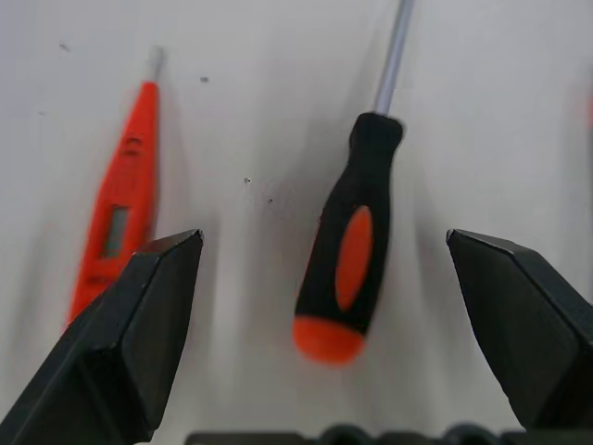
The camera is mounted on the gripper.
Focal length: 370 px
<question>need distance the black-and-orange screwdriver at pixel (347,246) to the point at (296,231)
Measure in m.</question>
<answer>approximately 0.022 metres</answer>
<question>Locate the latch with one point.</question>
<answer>latch not found</answer>
